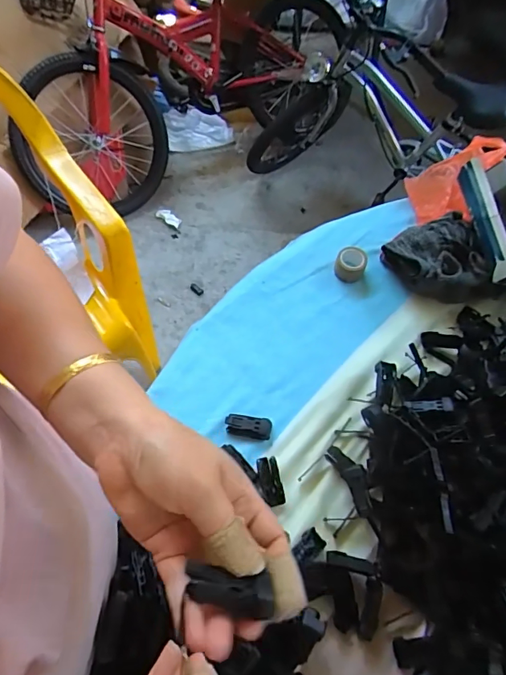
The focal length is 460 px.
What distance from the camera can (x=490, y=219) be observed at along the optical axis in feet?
1.647

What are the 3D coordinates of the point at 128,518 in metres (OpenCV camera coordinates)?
(-0.067, 0.097, 0.245)

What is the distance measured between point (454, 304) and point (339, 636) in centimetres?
38.8

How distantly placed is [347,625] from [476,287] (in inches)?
15.46

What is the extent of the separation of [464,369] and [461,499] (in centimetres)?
14.8

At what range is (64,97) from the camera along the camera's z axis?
149.6 cm

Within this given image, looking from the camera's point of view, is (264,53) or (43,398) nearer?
(43,398)

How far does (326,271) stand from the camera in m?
0.582

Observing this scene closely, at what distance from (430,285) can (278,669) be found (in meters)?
0.430

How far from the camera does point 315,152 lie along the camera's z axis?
78.05 inches

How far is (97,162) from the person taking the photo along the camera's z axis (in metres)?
1.592

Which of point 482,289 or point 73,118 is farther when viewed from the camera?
point 73,118

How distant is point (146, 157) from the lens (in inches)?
66.76

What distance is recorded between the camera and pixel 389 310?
1.866 ft

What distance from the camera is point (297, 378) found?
0.511 m

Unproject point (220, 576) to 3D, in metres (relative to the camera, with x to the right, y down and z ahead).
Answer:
(-0.016, 0.120, 0.228)

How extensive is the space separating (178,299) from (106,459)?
1.308 m

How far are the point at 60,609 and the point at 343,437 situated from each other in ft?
1.012

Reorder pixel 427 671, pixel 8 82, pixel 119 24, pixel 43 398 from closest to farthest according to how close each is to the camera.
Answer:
pixel 43 398, pixel 427 671, pixel 8 82, pixel 119 24

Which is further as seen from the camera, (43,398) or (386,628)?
(386,628)

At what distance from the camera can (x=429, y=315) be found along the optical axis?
22.10 inches

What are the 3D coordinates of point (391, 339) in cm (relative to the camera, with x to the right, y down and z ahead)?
(16.6, 0.2, 54.3)

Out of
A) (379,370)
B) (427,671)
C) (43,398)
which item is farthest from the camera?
(379,370)
